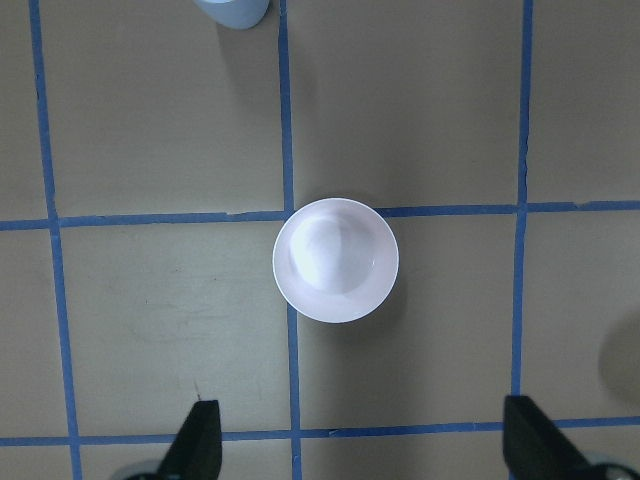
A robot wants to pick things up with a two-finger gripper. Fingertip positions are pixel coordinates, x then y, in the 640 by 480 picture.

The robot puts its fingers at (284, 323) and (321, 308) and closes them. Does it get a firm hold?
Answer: No

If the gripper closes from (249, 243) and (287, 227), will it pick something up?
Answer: No

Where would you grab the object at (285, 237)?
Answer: [[279, 303], [306, 271]]

